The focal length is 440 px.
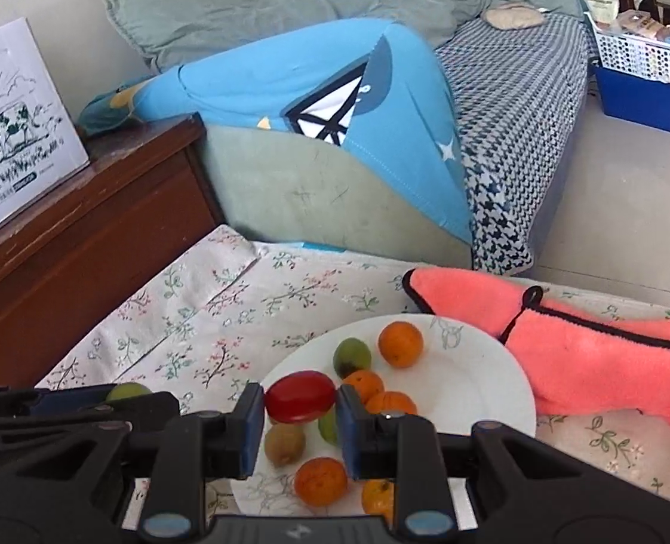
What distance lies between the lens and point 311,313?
41.9 cm

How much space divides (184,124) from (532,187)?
55.0 cm

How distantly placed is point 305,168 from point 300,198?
4.1 cm

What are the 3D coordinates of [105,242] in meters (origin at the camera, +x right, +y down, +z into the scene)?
(-0.246, -0.034, 0.434)

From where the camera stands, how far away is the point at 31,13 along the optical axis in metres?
0.581

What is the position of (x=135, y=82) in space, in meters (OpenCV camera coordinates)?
(-0.370, -0.366, 0.728)

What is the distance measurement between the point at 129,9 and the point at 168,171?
1.435ft

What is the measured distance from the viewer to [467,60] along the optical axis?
96.3 cm

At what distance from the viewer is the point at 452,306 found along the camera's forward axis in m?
0.345

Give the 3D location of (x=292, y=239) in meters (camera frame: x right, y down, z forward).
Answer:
(-0.050, -0.040, 0.535)

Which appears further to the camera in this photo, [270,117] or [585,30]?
[585,30]

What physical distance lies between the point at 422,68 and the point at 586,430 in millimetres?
303

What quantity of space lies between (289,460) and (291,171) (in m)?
0.308

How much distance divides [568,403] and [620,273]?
2.337 feet

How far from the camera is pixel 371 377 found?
291mm

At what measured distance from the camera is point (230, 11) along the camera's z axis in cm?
78.3

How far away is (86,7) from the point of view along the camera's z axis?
66.5 cm

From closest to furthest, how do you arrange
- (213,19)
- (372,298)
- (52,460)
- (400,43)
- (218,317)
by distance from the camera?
(52,460)
(400,43)
(372,298)
(218,317)
(213,19)

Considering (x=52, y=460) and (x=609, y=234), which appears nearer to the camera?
(x=52, y=460)

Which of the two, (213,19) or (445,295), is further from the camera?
(213,19)

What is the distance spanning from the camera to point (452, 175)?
0.391 m

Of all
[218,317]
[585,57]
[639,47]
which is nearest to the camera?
[218,317]

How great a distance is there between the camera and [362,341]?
1.071 feet
